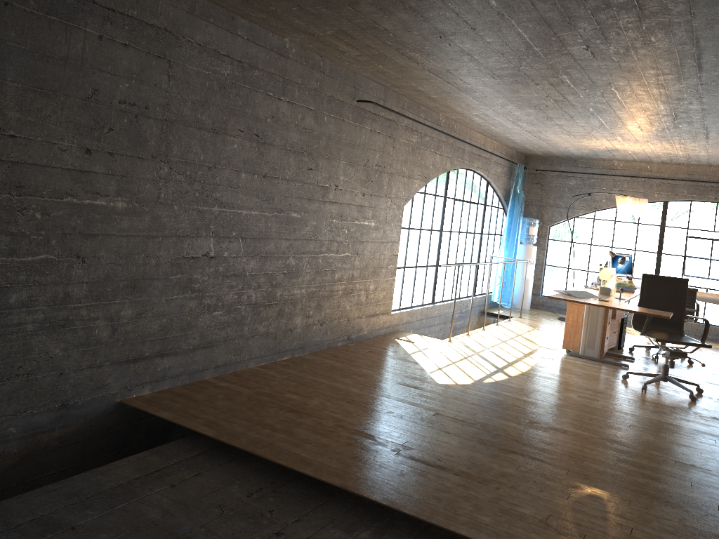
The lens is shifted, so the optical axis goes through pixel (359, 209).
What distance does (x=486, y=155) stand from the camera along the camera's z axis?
8786 millimetres

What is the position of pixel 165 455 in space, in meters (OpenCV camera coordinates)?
(-1.00, 1.27, 3.20)

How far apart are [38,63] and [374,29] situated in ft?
6.84

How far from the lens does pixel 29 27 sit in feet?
9.85

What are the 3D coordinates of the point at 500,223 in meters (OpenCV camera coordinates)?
(6.24, 0.63, 27.48)

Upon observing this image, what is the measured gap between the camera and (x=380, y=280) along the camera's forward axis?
642 cm

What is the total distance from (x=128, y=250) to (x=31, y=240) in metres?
0.60

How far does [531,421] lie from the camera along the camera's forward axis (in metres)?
4.23

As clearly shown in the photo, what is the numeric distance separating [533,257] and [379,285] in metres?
4.46

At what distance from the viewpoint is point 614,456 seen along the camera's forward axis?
3.74 meters

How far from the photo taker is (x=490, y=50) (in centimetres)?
434

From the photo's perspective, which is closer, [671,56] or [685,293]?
[671,56]

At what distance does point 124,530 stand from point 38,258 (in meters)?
1.43

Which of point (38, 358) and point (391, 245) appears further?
point (391, 245)

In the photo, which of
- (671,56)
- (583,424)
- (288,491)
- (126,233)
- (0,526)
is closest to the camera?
(0,526)

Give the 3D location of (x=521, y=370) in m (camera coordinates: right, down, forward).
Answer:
(1.49, 1.48, 5.71)

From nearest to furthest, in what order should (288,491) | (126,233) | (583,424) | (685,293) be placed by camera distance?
(288,491) → (126,233) → (583,424) → (685,293)

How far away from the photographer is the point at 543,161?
33.8 ft

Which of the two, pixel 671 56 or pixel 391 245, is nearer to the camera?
pixel 671 56

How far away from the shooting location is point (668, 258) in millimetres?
20998

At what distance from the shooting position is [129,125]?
356 centimetres

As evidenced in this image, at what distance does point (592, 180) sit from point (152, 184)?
791cm

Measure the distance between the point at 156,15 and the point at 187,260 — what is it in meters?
1.53
